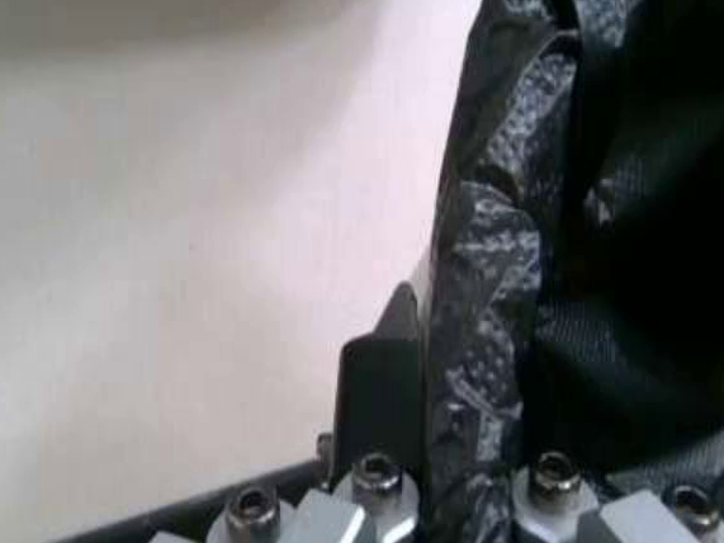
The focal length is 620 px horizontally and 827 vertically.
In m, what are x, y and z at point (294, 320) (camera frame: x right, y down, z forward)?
(-0.054, 0.030, 0.490)

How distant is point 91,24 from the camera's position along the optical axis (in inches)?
13.54

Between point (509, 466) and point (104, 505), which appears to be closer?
point (509, 466)

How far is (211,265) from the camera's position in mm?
436

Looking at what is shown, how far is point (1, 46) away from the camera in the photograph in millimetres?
327

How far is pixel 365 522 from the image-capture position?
3.49 inches

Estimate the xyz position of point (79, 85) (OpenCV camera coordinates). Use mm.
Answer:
(-160, -78, 352)

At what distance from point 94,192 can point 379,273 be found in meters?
0.223

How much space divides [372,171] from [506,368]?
365 mm

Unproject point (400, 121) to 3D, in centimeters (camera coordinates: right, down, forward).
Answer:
(2.8, -8.2, 45.7)

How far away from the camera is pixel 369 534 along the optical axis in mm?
89

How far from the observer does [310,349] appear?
0.509 metres

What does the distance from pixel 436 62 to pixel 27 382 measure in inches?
12.84

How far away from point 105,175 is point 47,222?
1.58 inches

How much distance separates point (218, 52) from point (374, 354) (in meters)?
0.290

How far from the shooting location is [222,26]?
377 millimetres

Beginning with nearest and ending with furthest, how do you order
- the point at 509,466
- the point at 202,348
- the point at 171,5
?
the point at 509,466 < the point at 171,5 < the point at 202,348

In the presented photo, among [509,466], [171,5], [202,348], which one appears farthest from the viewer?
[202,348]

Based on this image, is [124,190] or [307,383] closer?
[124,190]

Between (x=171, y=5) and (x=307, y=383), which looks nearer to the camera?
(x=171, y=5)

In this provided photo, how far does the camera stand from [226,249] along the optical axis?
1.435ft

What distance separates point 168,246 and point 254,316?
0.083 meters

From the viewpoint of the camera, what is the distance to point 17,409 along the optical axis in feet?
1.348
